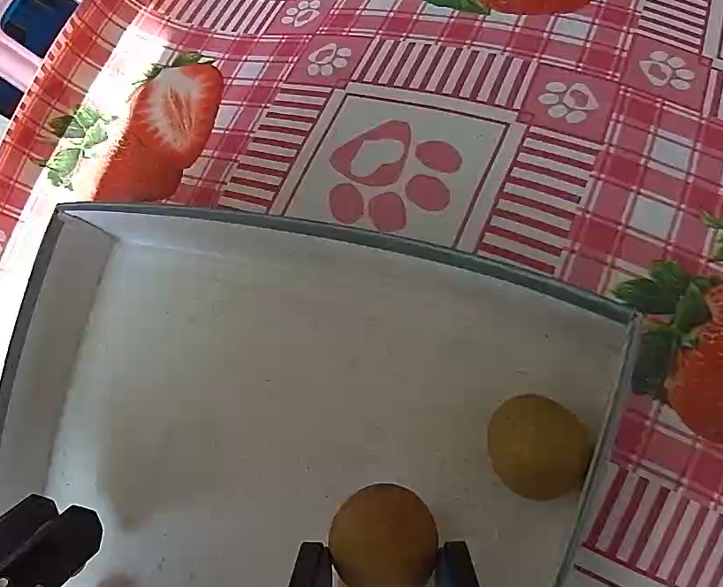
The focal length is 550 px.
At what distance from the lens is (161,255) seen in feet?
0.674

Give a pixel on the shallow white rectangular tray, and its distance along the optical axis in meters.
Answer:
(182, 369), 0.187 meters

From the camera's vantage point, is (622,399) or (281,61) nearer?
(622,399)

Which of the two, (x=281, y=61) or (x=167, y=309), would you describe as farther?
(x=281, y=61)

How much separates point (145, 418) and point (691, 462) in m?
0.183

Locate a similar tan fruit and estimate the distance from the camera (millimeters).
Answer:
(538, 445), 120 millimeters

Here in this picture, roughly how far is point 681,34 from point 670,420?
0.145 meters

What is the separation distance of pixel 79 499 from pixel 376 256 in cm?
15.7

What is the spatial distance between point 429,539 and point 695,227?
0.120m

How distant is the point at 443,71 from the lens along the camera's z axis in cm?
19.2

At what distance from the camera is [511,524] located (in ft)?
0.436

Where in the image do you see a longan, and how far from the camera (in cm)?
[382,533], 10.5 cm

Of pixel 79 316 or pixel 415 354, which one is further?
pixel 79 316

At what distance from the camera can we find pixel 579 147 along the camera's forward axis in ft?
0.538

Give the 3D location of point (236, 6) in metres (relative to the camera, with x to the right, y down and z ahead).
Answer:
(-0.062, -0.149, 0.245)

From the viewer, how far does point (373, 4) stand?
0.216 meters

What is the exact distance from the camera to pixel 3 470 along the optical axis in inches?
7.22

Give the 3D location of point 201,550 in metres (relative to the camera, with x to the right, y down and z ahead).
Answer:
(-0.055, 0.084, 0.163)

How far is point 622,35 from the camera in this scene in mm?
171

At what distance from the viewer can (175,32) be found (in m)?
0.242
